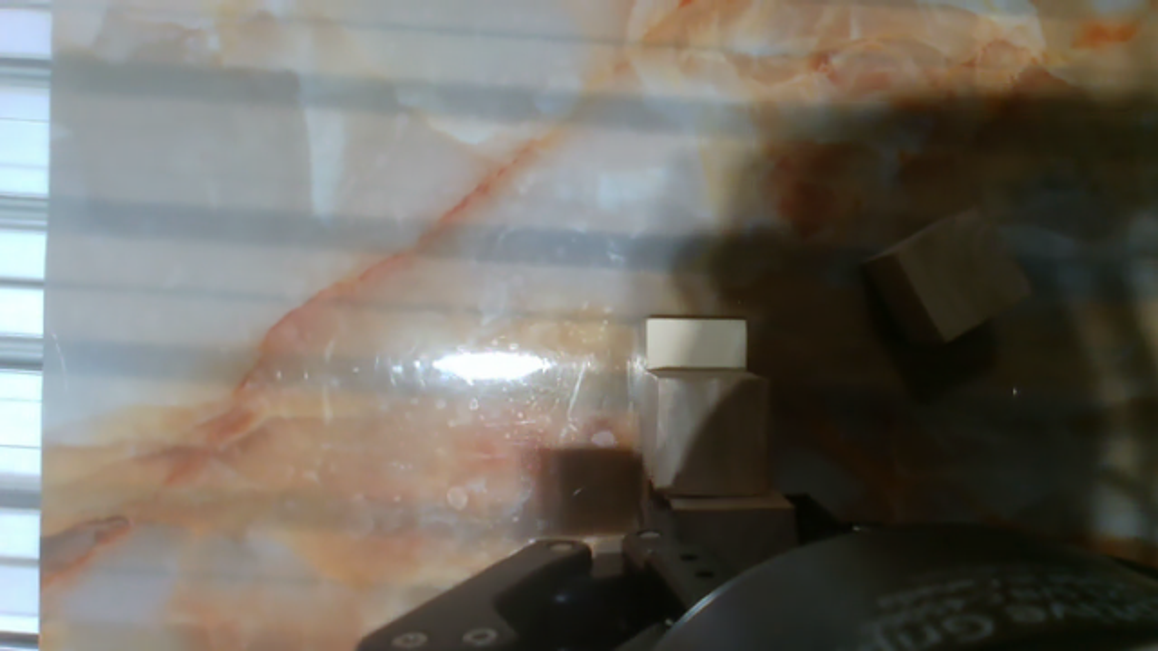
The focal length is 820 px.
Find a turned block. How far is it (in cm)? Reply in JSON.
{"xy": [706, 405], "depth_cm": 19.5}
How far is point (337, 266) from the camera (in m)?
0.265
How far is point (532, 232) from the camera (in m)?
0.266
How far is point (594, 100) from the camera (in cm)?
26.6
